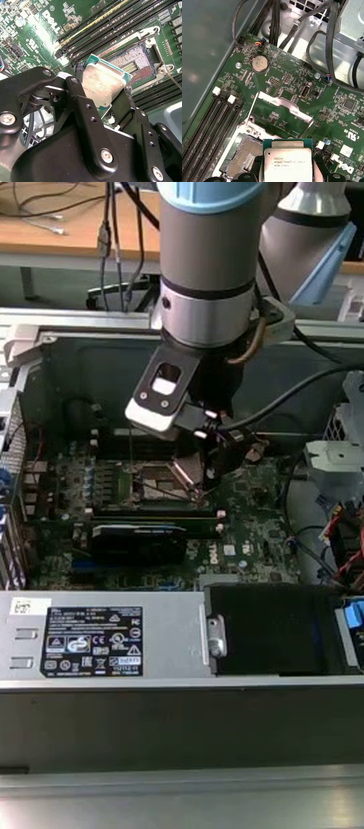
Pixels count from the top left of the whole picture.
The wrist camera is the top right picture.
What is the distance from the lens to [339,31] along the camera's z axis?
0.438ft

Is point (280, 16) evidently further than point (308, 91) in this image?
Yes

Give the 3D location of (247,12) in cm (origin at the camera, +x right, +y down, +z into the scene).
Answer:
(-3.1, -9.7, 20.7)

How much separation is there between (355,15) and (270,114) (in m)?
0.137

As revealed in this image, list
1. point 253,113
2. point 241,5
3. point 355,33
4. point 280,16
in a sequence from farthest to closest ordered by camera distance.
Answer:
point 280,16, point 253,113, point 241,5, point 355,33

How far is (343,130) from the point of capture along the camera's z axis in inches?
8.17

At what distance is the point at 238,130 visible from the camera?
8.18 inches

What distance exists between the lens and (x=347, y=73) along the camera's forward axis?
0.228 meters

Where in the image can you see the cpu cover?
(285, 106)

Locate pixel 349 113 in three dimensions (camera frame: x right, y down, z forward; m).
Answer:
(0.095, 0.028, 0.209)

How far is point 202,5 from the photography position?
127mm

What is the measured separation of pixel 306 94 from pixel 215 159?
13.6 cm

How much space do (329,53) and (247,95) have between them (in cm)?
10.9

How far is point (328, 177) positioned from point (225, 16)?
0.163 meters

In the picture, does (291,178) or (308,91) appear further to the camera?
(308,91)

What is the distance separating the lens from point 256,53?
216mm

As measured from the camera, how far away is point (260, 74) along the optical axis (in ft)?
0.703

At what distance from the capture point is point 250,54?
0.710ft
